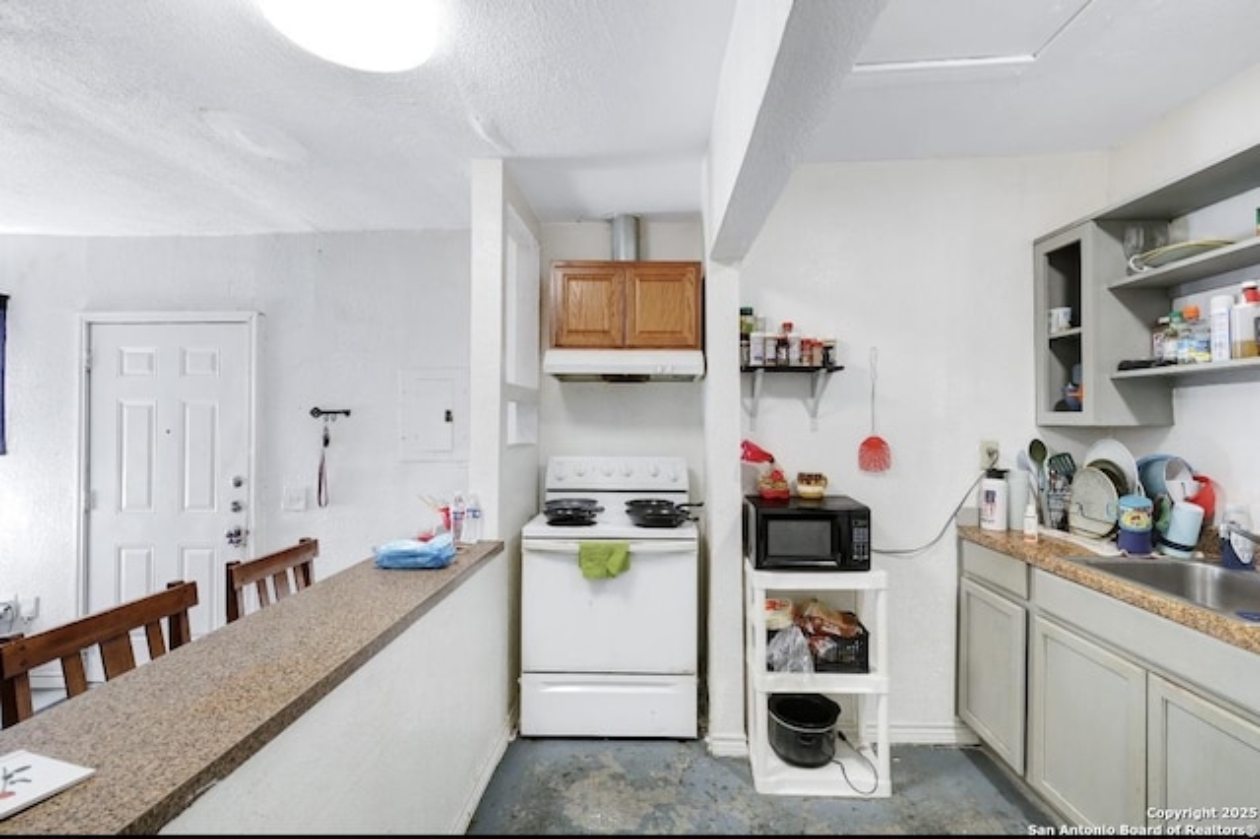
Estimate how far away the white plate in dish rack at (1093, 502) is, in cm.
207.2
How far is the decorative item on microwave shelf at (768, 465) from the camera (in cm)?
234.8
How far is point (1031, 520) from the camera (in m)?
2.12
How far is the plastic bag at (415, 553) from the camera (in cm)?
173.6
